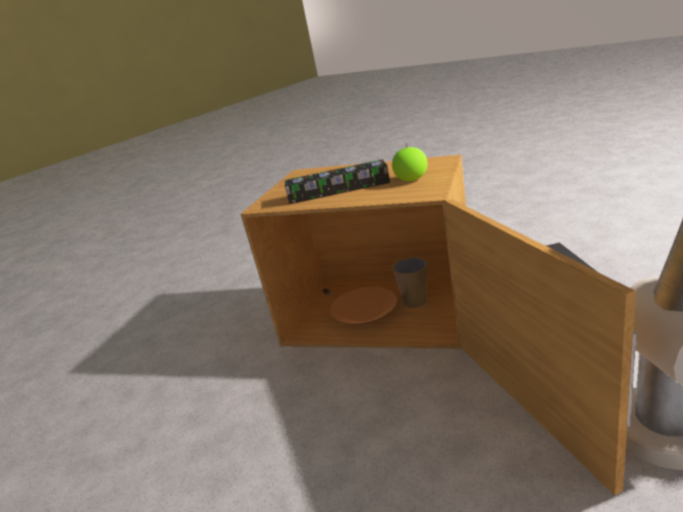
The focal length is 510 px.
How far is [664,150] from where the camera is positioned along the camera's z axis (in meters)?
1.773

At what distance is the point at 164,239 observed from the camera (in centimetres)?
193.1

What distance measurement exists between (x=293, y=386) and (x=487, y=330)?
1.290ft

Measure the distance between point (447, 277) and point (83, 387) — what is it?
85.4 cm

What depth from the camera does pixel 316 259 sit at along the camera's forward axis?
4.355ft

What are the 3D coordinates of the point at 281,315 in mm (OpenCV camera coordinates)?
(-131, 130, 1133)

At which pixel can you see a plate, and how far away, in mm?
(363, 305), 1205 mm

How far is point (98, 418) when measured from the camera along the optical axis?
1046 millimetres

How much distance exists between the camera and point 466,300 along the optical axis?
908 mm

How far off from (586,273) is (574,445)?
0.290 m

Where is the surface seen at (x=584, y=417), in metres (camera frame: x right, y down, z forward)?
(0.327, 0.217, 0.663)

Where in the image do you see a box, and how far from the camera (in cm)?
(336,181), 99.5 cm

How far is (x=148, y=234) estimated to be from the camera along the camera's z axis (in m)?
2.017

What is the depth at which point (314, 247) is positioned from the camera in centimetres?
131.7

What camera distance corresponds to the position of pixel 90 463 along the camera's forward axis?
93.2 cm

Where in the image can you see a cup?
(412, 281)

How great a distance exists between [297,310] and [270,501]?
49.7cm
